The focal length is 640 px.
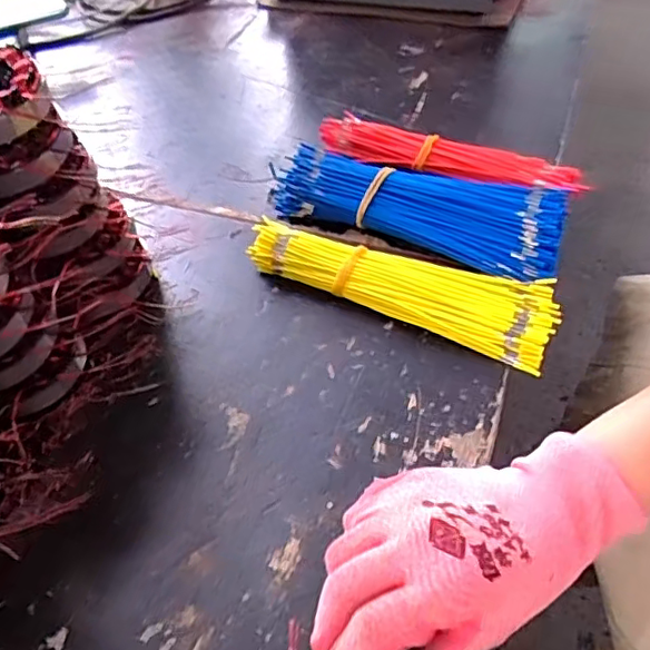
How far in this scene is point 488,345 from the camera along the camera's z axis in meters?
0.45

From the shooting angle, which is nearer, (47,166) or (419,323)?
(47,166)

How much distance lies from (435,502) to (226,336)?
255mm

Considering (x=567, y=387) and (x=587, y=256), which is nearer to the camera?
(x=567, y=387)

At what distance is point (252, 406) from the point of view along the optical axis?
0.44 metres

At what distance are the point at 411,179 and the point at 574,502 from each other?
0.33 m

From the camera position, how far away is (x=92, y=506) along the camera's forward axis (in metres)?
0.40

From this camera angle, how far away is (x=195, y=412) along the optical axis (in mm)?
443

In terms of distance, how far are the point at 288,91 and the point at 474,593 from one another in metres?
0.61

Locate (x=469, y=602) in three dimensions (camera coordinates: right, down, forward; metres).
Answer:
(0.057, 0.110, 0.253)

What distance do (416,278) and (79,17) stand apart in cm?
70.3

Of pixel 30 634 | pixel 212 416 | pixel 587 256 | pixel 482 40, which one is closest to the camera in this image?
pixel 30 634

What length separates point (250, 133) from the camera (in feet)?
2.22

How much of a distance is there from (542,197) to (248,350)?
0.26 meters

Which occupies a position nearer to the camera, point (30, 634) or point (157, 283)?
point (30, 634)

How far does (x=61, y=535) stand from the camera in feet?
1.27

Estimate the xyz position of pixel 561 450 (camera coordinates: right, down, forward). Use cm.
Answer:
(11.2, 5.9, 30.3)

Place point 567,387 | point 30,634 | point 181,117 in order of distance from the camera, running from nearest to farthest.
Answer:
point 30,634 → point 181,117 → point 567,387

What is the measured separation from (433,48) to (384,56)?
6.3 cm

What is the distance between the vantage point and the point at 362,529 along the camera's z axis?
281mm

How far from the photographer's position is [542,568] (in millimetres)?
266

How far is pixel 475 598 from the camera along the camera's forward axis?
253 millimetres

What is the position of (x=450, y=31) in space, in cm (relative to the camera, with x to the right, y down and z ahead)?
(15.7, -36.8, 80.1)
